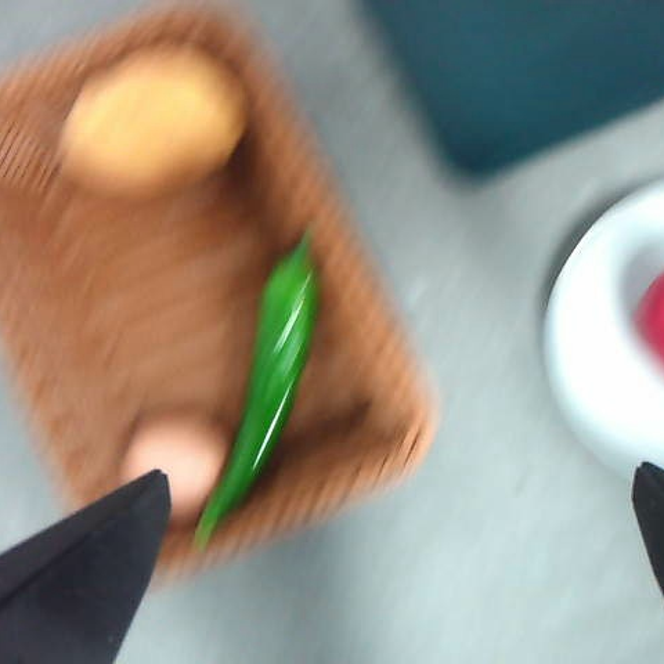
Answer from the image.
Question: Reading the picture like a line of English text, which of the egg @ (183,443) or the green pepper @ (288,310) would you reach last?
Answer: the green pepper

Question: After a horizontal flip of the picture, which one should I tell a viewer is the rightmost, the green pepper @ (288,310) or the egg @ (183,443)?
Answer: the egg

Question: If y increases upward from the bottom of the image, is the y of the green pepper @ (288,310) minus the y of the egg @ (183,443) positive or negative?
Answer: positive

